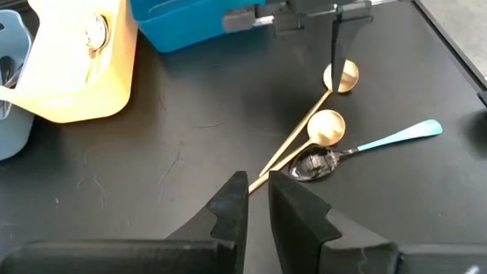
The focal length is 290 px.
Prompt: How much left-right adjustment before the fingers are lined up with the teal handle located at (x=427, y=129) (centimeters)?
Response: 20.0 cm to the right

Prompt: teleop check: sideways distance from claw to the pale orange handle located at (x=302, y=124) (centimeters)?
Response: 7.3 cm to the right

Prompt: Test item: indicate whether the yellow tray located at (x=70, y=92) is located left or right of the gripper.
Response: left

Prompt: On which side, left or right, of the fingers is the gold spoon located at (x=326, y=125)?
Response: right

Prompt: How far must you still advance to be level with the gold spoon located at (x=326, y=125) (centimeters)?
Response: roughly 19.5 cm

